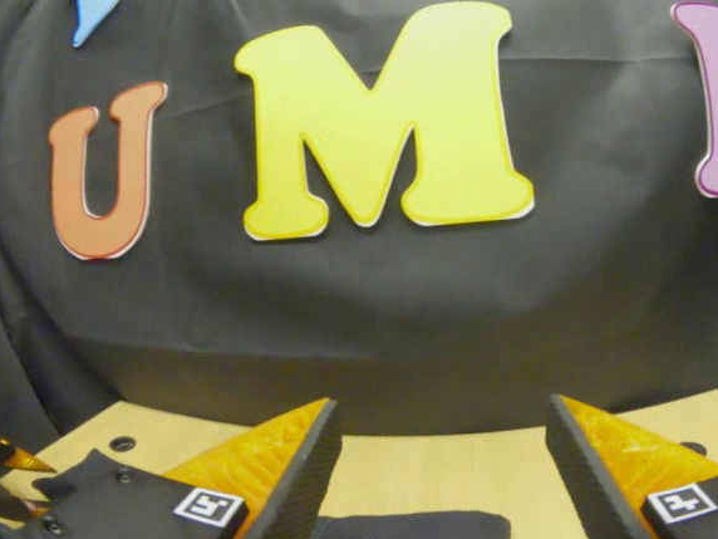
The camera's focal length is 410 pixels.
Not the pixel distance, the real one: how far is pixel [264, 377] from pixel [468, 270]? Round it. approximately 36 cm
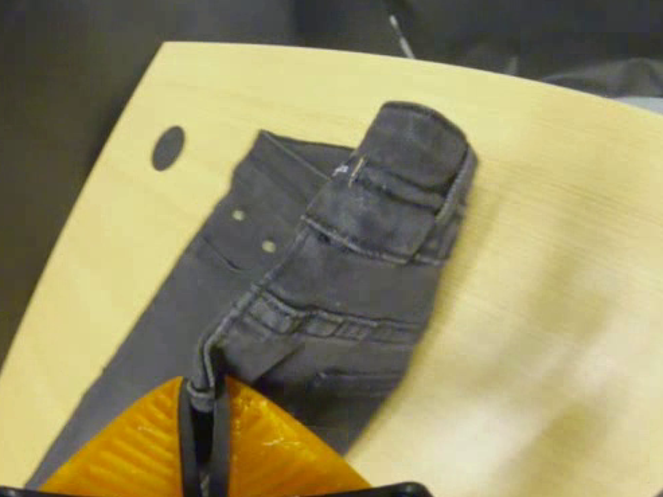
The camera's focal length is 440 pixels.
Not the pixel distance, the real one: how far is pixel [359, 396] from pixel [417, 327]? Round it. approximately 5 cm
